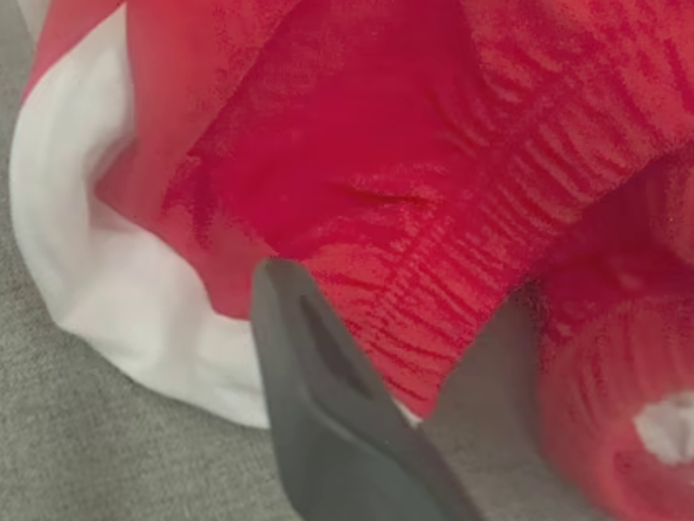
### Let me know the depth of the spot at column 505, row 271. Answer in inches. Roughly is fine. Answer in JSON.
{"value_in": 5}

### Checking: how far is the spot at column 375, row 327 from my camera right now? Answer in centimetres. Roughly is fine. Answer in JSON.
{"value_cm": 13}

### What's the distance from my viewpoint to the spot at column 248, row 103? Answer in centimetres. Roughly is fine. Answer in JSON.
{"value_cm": 13}

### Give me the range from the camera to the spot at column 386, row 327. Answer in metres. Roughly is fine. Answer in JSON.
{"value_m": 0.13}

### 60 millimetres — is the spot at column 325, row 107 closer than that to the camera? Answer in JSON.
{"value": false}

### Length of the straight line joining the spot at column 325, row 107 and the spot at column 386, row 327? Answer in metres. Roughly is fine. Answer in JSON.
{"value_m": 0.03}

